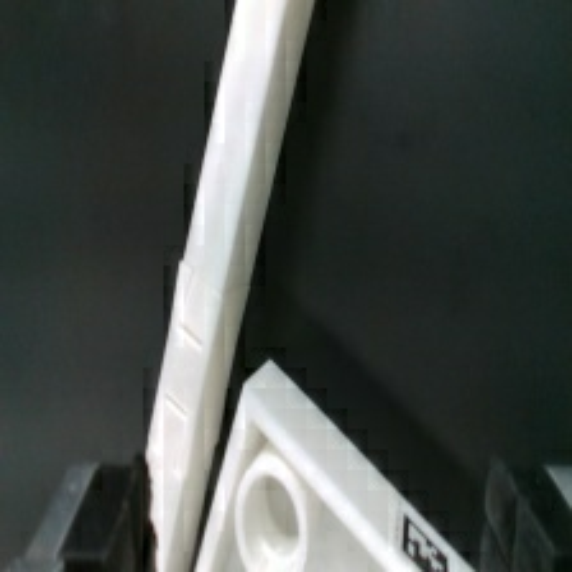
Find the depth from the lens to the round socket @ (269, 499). About 18.3 cm
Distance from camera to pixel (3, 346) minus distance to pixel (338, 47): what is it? About 7.1 cm
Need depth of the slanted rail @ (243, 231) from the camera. About 17.7 cm
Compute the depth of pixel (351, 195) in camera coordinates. About 18.3 cm
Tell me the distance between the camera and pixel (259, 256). About 19.8 cm
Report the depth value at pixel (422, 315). About 17.6 cm
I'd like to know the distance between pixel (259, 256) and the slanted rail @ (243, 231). About 2.3 cm
